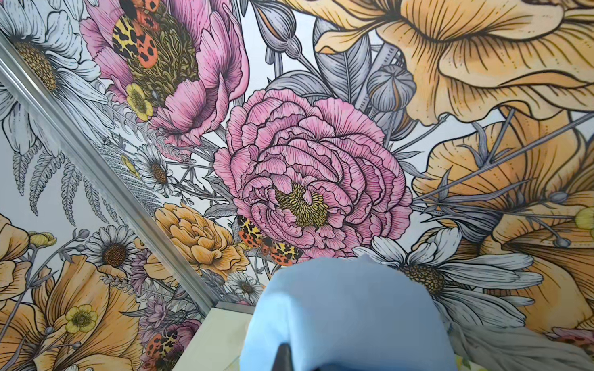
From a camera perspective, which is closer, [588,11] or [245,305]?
[588,11]

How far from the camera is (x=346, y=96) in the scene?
0.339 metres

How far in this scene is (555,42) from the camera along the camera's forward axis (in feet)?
0.787

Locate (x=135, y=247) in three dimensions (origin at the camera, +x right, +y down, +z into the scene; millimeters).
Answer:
(-427, 155, 703)

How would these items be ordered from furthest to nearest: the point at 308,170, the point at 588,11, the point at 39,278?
the point at 39,278
the point at 308,170
the point at 588,11

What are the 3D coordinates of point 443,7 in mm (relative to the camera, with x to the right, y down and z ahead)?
(133, -152, 258)

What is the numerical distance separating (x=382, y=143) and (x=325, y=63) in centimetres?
11.7

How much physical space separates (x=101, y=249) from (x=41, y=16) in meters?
0.447

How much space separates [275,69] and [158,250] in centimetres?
60.5

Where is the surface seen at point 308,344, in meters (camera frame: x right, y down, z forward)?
(0.003, 0.045, 0.079)

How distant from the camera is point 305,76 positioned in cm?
34.6

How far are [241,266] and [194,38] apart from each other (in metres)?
0.487

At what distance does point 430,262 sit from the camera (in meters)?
0.424

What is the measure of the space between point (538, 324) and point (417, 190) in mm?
281

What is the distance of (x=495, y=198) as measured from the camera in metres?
0.329

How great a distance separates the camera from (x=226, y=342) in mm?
689

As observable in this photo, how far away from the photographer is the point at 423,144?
33.2 centimetres

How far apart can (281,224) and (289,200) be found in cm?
6.9

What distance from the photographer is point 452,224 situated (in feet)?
1.221

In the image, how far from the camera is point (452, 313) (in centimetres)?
46.4

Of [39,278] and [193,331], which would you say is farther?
[193,331]

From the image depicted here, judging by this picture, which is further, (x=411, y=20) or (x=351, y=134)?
(x=351, y=134)

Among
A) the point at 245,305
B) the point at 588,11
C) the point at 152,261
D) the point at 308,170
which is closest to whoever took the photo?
the point at 588,11
